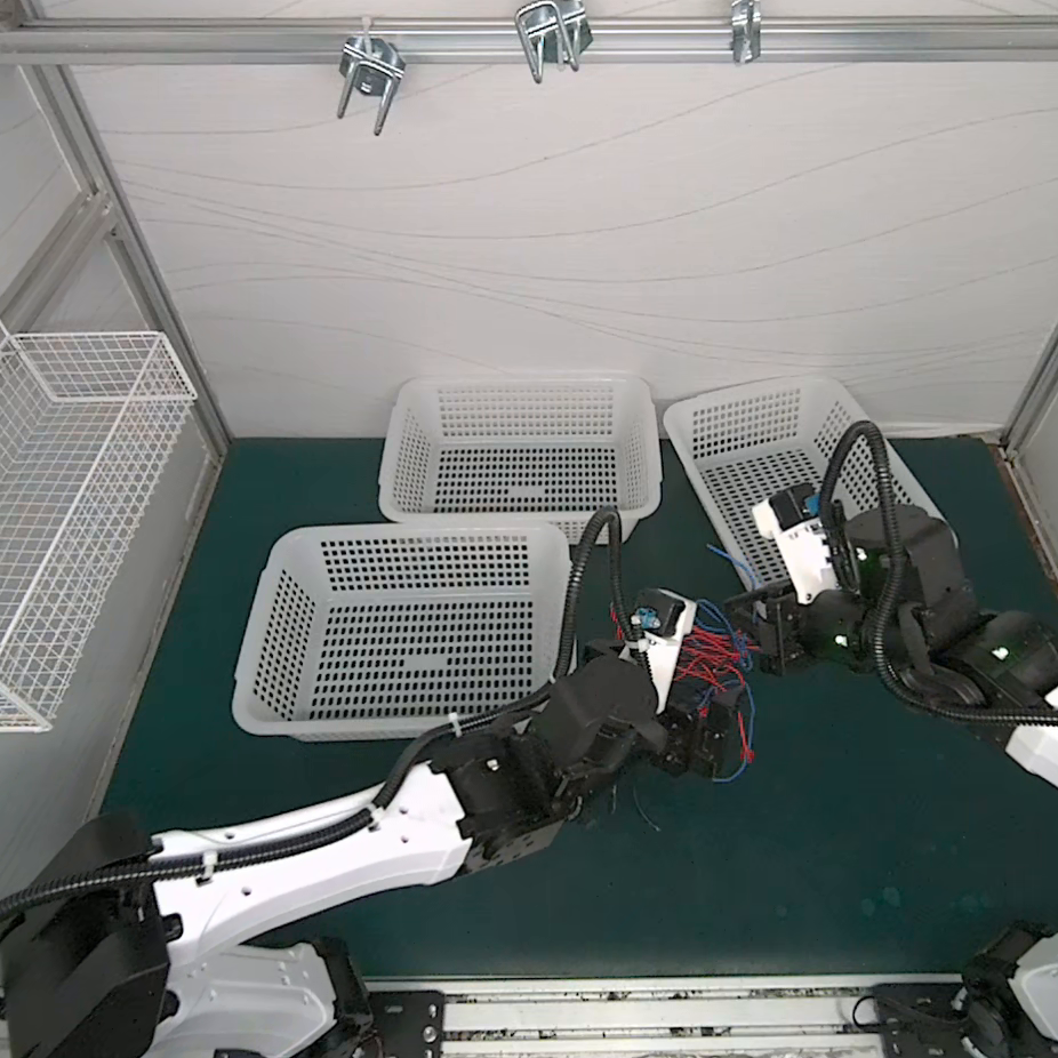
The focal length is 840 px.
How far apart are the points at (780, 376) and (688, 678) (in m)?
0.511
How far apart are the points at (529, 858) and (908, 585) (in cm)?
31.6
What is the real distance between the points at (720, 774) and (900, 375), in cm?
73.9
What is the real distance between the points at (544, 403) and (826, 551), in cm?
62.8
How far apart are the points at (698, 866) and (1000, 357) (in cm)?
81.1
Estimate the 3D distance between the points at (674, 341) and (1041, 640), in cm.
72.4
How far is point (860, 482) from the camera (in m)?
1.135
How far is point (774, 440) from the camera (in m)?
1.227
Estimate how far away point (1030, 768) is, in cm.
53.2
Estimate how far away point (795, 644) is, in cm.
67.0
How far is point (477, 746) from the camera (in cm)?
58.0
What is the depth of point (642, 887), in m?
0.839
